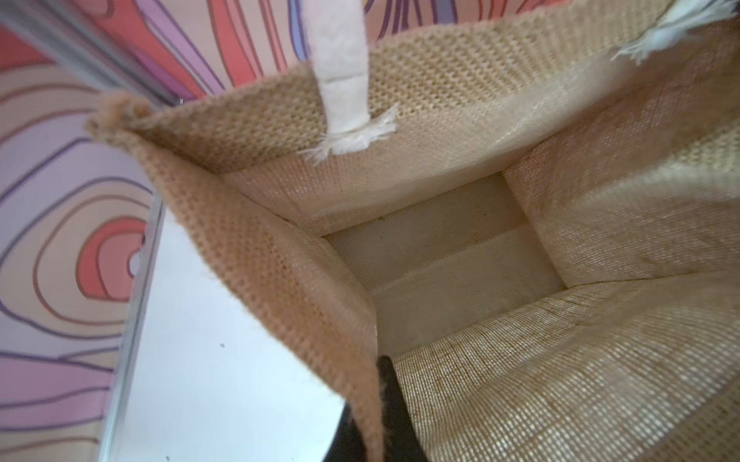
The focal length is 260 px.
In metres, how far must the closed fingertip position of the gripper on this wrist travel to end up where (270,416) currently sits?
0.238

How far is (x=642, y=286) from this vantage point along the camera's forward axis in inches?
7.27

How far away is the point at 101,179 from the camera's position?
0.930ft

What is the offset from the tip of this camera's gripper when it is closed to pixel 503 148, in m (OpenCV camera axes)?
(0.086, -0.097, 0.070)

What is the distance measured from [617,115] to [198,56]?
14.36 inches

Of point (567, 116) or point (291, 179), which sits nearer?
point (291, 179)

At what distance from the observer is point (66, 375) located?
0.869 feet

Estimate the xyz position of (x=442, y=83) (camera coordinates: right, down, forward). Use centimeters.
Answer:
(2.2, -4.0, 7.8)

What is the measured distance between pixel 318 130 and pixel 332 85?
1.5cm

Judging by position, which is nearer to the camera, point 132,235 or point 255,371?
point 255,371

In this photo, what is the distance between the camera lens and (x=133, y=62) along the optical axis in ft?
0.914

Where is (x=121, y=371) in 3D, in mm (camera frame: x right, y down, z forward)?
(-282, 155, 292)

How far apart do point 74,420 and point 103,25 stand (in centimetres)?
38.0

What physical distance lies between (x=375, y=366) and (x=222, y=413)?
0.898 feet

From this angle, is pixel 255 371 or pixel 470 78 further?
pixel 255 371

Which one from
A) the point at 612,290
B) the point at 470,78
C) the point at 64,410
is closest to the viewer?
the point at 470,78

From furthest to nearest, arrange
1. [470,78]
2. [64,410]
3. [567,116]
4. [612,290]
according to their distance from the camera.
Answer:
[64,410] → [612,290] → [567,116] → [470,78]

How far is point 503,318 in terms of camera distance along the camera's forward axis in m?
0.224

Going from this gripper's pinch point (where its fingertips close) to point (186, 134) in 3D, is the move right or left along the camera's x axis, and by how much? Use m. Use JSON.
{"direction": "left", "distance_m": 0.044}

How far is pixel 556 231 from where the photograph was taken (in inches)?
9.04

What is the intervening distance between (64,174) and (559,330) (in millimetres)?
455

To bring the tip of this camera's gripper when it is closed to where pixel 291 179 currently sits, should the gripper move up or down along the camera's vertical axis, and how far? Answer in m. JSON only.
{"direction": "up", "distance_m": 0.067}

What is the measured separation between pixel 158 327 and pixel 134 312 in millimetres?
51

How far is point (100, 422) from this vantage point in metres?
0.297

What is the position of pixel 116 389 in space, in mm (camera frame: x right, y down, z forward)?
(-286, 172, 290)

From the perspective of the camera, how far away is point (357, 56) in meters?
0.059

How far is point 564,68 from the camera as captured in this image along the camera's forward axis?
0.094 m
